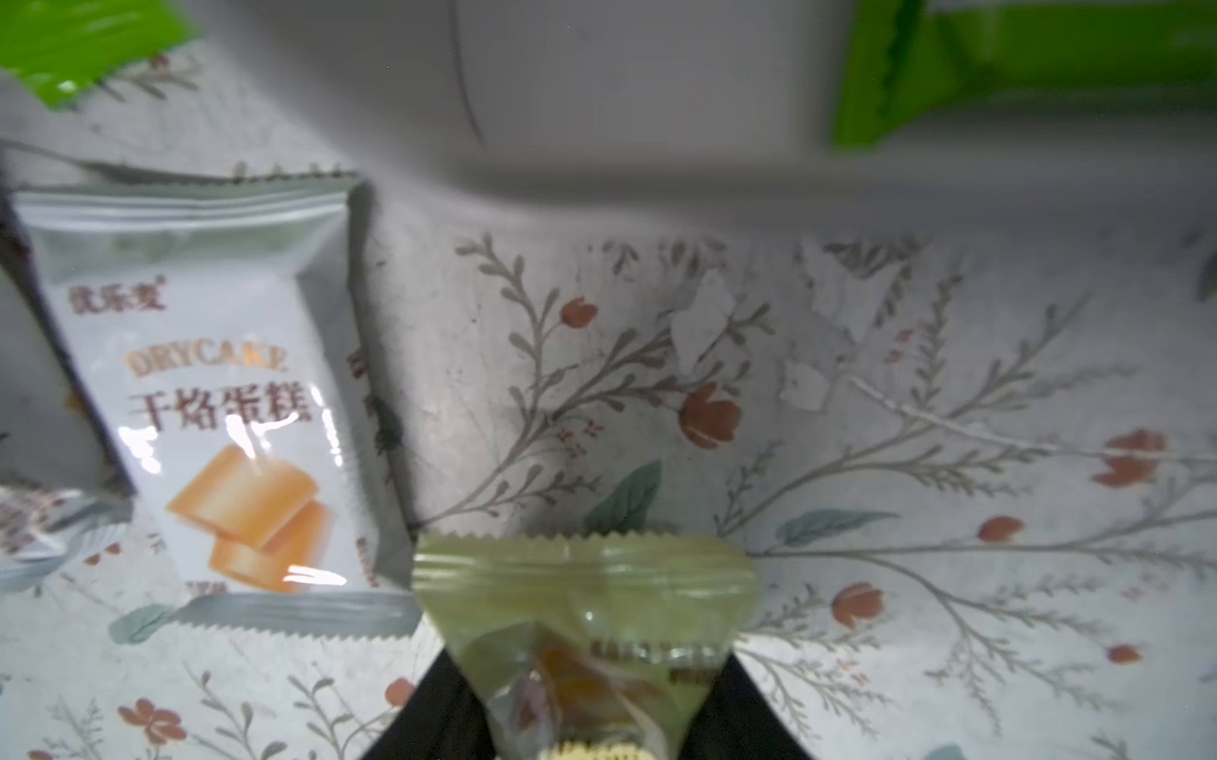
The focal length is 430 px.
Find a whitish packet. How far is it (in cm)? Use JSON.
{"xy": [192, 280], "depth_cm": 6.7}
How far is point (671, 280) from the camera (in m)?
0.078
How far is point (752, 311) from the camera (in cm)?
7.9
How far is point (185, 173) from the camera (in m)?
0.077
